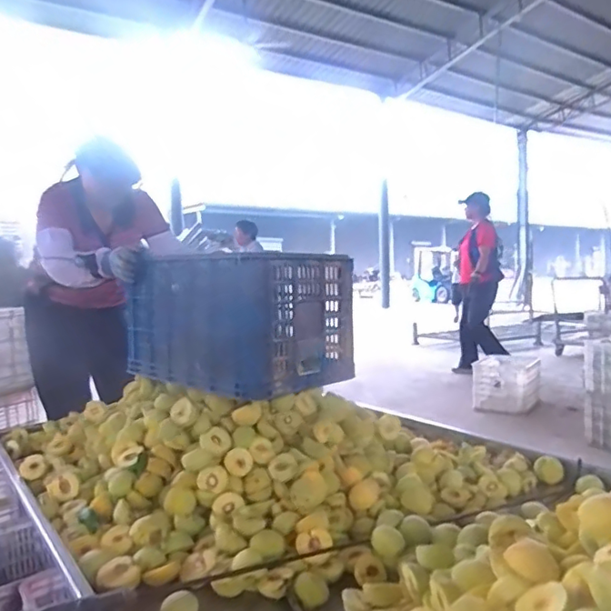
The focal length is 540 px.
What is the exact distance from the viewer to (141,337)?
57.52 inches

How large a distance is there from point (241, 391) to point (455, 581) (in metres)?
0.63

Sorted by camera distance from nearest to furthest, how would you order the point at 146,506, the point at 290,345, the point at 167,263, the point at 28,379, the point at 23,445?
the point at 146,506, the point at 290,345, the point at 167,263, the point at 23,445, the point at 28,379

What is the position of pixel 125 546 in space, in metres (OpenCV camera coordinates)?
(-0.321, 0.432, 0.968)

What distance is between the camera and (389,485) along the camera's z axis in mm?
1246

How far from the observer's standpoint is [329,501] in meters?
1.14

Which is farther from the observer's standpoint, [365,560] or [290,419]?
[290,419]

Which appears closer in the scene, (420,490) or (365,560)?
(365,560)

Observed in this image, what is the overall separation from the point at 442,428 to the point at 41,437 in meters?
1.25

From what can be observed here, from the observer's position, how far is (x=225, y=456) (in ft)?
3.70

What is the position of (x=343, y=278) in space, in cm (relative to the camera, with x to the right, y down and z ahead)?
(9.5, -6.7, 137.2)

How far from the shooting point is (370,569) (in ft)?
3.03

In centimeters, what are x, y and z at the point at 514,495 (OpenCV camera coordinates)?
(48.6, 44.2, 126.2)

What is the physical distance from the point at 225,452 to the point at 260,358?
217 mm

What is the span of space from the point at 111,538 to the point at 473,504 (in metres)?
0.75

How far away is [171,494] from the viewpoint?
1.09 meters

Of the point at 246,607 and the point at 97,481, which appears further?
the point at 97,481

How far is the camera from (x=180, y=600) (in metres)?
0.84

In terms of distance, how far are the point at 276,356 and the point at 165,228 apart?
988mm

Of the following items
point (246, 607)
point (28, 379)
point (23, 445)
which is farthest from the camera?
point (28, 379)

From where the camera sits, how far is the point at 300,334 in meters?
1.28

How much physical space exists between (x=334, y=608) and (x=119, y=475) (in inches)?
21.49

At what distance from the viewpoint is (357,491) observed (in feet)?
3.81
